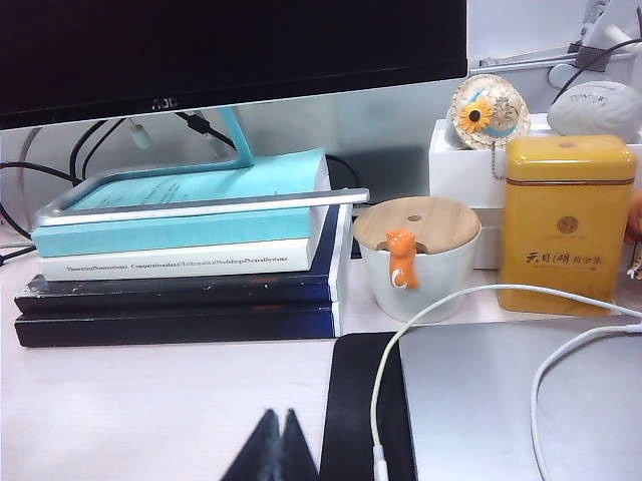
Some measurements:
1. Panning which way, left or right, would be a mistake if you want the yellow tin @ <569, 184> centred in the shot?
Left
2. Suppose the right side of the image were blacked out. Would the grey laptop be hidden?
Yes
